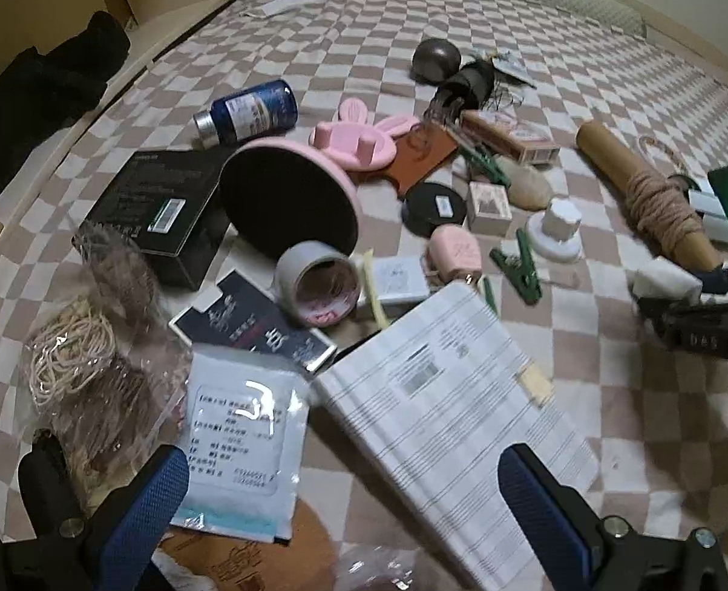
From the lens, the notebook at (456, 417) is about 0.168 metres away.
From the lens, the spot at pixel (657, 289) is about 0.244 metres away.
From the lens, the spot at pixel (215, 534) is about 0.148 metres away.
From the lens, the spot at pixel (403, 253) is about 0.264 metres away.
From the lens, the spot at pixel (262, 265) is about 0.249 metres away.
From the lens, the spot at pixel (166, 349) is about 0.191 metres away.
